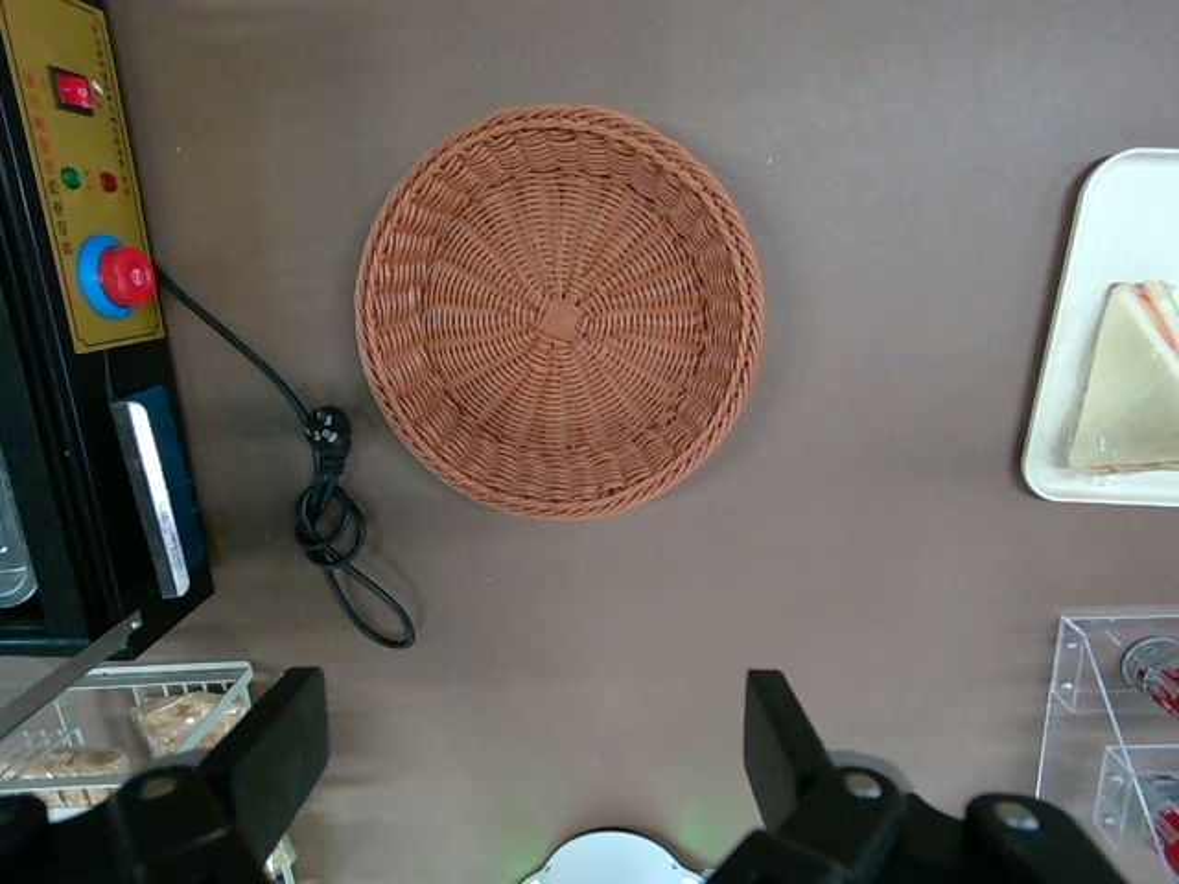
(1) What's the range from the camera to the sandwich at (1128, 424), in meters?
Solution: 0.519 meters.
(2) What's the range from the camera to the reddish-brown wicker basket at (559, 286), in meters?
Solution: 0.543 meters.
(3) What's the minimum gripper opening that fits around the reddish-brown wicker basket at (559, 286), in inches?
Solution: 11.3 inches.
